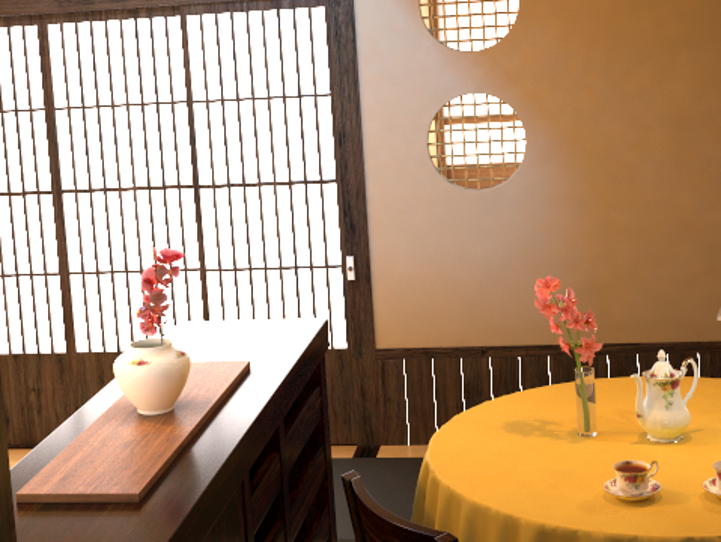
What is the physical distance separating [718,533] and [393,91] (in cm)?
298

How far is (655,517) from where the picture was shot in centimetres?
326

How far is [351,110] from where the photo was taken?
5731 mm

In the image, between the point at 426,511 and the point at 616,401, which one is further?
the point at 616,401

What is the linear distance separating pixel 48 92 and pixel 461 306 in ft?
6.84

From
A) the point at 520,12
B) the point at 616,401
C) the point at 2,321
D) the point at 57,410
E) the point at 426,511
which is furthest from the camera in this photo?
the point at 2,321

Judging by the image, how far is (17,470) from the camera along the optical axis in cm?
303

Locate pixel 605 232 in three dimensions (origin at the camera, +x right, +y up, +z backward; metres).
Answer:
(1.04, 0.17, -5.69)

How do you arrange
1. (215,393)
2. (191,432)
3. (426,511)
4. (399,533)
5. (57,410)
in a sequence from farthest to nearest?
(57,410) > (426,511) > (215,393) > (191,432) > (399,533)

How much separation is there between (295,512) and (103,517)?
1152mm

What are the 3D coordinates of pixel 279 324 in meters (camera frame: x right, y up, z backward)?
(-0.26, -0.17, -4.23)

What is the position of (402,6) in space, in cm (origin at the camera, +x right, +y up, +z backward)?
(18, 113, -562)

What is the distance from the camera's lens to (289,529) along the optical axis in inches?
146

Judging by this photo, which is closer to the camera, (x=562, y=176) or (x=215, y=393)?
(x=215, y=393)

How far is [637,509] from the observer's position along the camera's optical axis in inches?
130

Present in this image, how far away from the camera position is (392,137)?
574 cm

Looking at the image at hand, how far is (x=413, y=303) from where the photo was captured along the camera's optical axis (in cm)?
588

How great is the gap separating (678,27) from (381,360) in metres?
1.92

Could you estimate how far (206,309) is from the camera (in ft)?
19.8

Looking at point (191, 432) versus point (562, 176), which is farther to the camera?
point (562, 176)

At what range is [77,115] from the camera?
8.06 metres

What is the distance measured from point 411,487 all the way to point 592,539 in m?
2.34

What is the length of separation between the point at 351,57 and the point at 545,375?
63.4 inches
